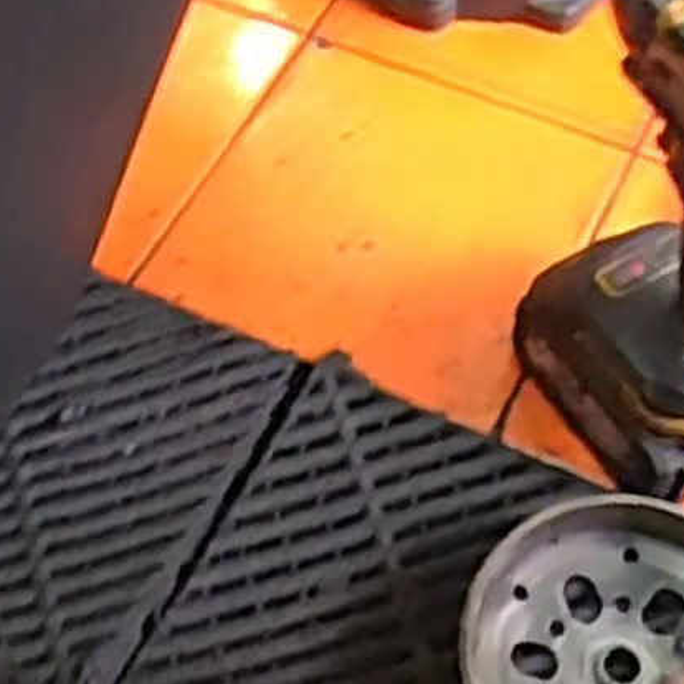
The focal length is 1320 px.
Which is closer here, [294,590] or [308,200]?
[294,590]

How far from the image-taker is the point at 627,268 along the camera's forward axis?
559 mm

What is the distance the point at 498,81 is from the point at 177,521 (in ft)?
1.081

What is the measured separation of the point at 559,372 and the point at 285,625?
0.169 metres

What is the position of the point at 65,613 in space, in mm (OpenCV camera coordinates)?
(-118, 116, 565)

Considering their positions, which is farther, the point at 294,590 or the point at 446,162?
the point at 446,162

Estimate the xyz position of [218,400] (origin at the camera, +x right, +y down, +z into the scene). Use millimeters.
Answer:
(-58, 28, 627)

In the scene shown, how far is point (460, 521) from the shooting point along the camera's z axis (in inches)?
23.40

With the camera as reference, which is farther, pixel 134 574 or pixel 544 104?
pixel 544 104

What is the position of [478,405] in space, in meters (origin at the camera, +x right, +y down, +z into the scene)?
(0.066, 0.031, 0.635)

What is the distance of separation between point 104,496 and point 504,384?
19.6cm

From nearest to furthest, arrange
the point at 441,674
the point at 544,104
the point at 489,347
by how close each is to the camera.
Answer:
the point at 441,674 → the point at 489,347 → the point at 544,104

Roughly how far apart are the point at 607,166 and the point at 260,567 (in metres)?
0.283

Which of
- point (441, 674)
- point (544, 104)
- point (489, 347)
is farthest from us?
point (544, 104)

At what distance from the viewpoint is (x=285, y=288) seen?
25.99 inches

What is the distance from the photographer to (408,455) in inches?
24.00

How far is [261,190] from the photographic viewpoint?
0.694 meters

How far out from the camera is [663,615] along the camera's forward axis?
570mm

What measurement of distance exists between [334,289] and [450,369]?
0.073 m

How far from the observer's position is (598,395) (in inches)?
22.91

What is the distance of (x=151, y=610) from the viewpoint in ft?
1.867

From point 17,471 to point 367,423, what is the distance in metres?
0.162

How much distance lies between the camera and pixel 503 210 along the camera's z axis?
682mm
